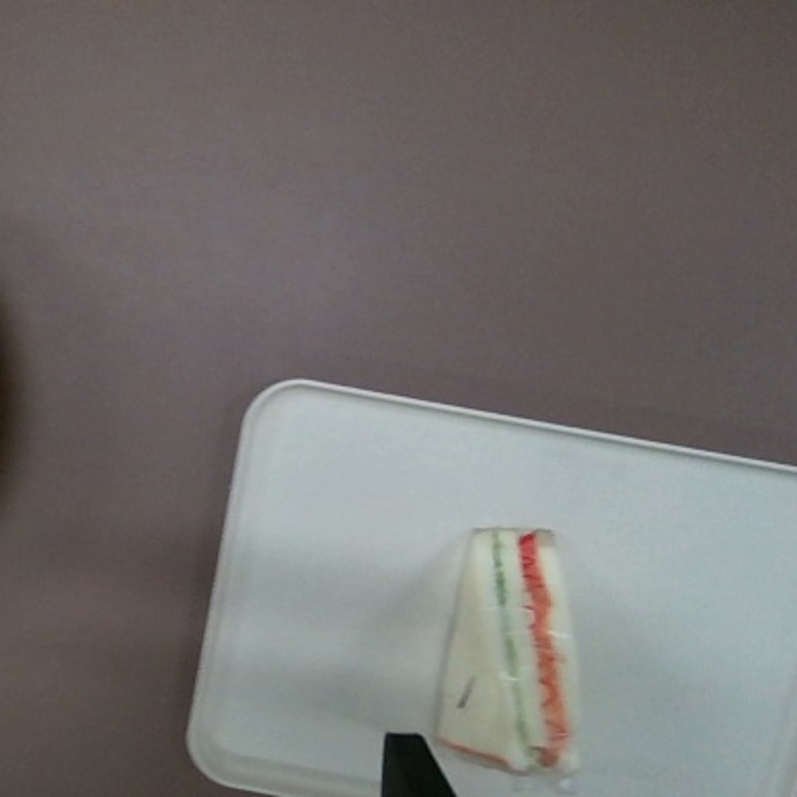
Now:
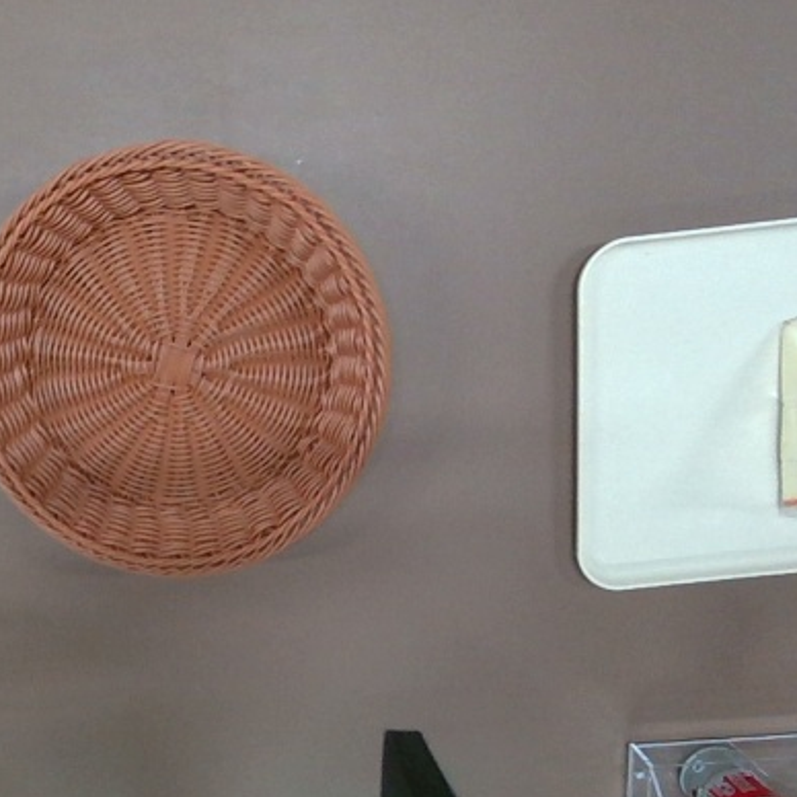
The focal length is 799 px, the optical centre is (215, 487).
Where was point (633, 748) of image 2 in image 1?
out of view
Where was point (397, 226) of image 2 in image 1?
[66, 296]
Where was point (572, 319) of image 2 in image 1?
[239, 455]
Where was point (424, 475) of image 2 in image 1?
[41, 584]
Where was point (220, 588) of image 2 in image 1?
out of view
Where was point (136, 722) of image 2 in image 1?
out of view
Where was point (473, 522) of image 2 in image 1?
[85, 656]
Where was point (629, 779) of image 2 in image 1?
out of view
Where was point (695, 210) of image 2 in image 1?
[397, 374]
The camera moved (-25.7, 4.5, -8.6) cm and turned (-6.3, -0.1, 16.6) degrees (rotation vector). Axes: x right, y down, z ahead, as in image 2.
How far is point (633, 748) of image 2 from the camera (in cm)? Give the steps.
Same point in image 1: out of view, so can't triangulate
Depth by eye ≈ 66.2 cm
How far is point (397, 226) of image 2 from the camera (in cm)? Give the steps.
Same point in image 1: (66, 296)
Lens distortion: small
Corrected for the turn = (66, 296) rotated by (6.3, 0.1, -16.6) degrees = (0, 254)
Parallax in x = 0 − 397 = -397 px
Pixels from centre = 0 − 215 = -215 px
Depth = (focal length × move right − pixels from centre × move ahead) / parallax = (799 × (-25.7) − (-215) × (-8.6)) / (-397) = (-20534.3 − 1849) / (-397) = -22383.3 / (-397) = 56.4 cm
